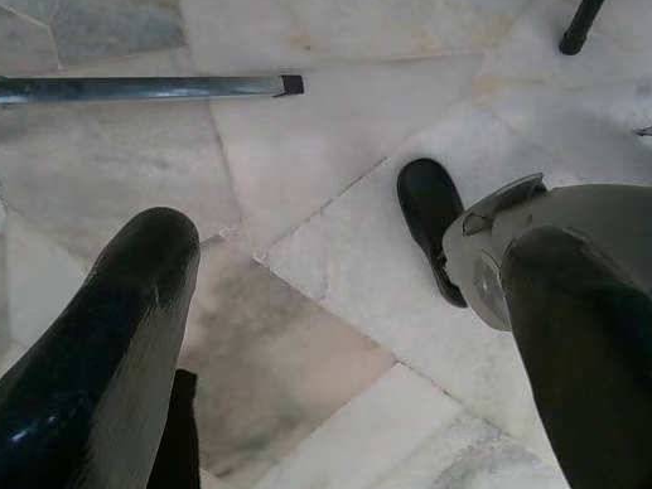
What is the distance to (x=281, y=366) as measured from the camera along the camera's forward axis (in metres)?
0.624

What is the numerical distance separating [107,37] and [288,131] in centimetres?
22.5

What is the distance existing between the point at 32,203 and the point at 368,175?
396 mm

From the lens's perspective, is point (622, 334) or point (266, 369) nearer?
point (622, 334)

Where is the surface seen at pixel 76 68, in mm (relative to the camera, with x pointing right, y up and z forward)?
(-280, 198, 556)

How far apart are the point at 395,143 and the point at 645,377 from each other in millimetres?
531

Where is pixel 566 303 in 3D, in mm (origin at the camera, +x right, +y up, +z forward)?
(36, -9, 78)

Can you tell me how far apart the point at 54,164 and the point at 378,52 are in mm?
392

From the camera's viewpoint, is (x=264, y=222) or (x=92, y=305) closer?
(x=92, y=305)

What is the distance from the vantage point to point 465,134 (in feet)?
1.868

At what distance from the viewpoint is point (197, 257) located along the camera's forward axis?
103 mm

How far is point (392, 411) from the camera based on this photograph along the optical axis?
0.631 meters

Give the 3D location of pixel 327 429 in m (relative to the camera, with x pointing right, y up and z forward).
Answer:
(0.002, -0.231, 0.637)

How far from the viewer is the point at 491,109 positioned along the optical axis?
56.3 cm

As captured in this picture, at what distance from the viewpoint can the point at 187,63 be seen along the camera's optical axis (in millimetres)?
558

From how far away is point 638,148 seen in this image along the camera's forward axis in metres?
0.558

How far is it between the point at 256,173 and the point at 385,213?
0.156 m

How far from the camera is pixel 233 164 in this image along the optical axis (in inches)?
22.88

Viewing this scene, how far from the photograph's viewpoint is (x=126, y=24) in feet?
1.797

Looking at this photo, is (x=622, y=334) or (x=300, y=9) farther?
(x=300, y=9)

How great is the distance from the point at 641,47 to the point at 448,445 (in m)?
0.504
